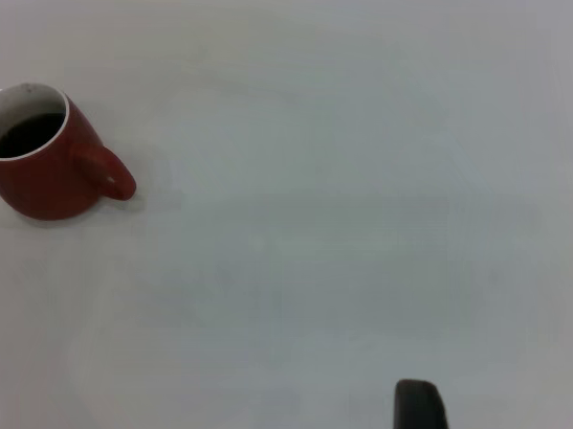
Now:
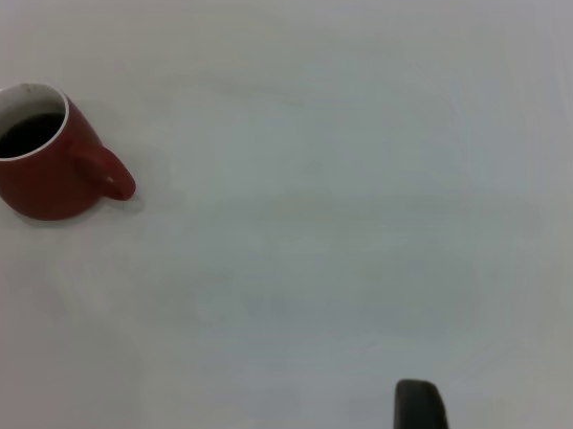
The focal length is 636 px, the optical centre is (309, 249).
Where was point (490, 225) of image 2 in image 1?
[491, 225]
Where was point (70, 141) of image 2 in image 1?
[71, 141]
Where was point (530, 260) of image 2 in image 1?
[530, 260]
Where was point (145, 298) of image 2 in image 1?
[145, 298]
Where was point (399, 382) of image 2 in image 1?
[399, 383]
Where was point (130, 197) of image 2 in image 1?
[130, 197]
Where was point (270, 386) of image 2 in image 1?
[271, 386]
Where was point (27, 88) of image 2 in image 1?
[28, 88]
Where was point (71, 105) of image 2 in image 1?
[72, 105]
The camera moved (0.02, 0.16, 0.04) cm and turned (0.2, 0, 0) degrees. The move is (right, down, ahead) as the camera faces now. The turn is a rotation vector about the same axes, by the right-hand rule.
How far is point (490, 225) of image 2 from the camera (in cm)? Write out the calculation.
In image 1: (491, 225)
Lens distortion: small
Corrected for the turn = (491, 225) rotated by (-0.2, 0, 0) degrees = (491, 227)
Disparity in y = 227 - 225 = 2 px, too small to triangulate
Depth ~ 55.6 cm
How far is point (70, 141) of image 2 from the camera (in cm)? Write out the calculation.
In image 1: (71, 141)
Lens distortion: small
Corrected for the turn = (71, 141) rotated by (-0.2, 0, 0) degrees = (71, 143)
Disparity in y = 143 - 141 = 2 px, too small to triangulate
Depth ~ 51.0 cm
